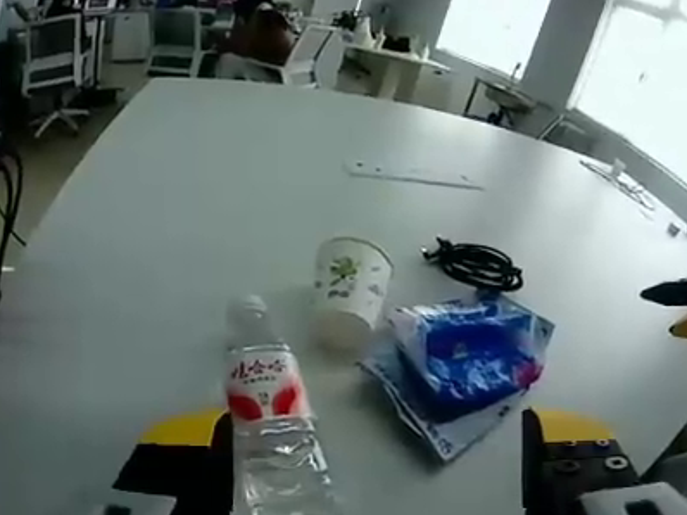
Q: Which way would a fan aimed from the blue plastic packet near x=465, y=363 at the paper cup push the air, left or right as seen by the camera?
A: left
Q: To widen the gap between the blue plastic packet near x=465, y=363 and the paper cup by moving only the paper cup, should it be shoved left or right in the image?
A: left
